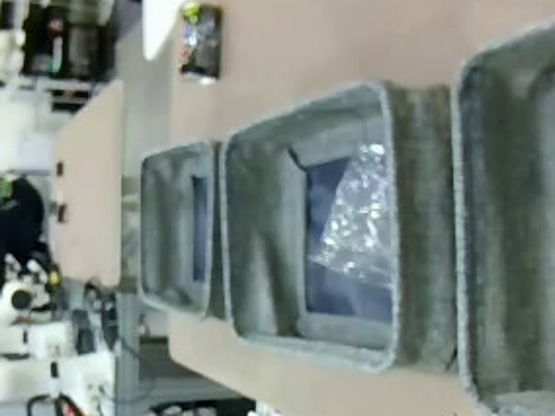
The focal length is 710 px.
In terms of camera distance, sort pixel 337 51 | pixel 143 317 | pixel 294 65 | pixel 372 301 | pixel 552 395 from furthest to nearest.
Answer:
pixel 143 317 > pixel 294 65 > pixel 337 51 > pixel 372 301 > pixel 552 395

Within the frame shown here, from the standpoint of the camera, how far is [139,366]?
2081mm

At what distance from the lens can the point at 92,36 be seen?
5075 mm

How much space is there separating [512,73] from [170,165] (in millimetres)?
718

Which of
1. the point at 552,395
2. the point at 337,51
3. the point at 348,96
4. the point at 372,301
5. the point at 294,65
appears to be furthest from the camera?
the point at 294,65

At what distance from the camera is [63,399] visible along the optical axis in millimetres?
2041

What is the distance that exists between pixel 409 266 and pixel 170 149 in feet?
1.918

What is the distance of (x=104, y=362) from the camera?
2.050 meters

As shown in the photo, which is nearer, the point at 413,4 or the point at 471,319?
the point at 471,319

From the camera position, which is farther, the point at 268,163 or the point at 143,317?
the point at 143,317

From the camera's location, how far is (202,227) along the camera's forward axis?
1.041 metres

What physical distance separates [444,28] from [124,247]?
152.8 cm

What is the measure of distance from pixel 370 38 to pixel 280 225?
22.5 centimetres

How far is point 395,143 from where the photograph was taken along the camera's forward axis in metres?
0.505

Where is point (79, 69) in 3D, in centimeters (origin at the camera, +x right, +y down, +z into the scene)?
(-142.7, -103.2, 504.1)

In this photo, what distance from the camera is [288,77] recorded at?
82.3 centimetres

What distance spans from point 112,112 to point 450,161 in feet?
5.606

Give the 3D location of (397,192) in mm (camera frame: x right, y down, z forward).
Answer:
(85, -12, 503)

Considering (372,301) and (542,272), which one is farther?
(372,301)

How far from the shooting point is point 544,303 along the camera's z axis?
1.458 ft

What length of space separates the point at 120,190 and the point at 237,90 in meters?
1.096

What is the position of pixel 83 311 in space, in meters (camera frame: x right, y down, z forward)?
(-0.665, 0.352, 2.378)

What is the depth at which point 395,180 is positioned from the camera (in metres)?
0.503
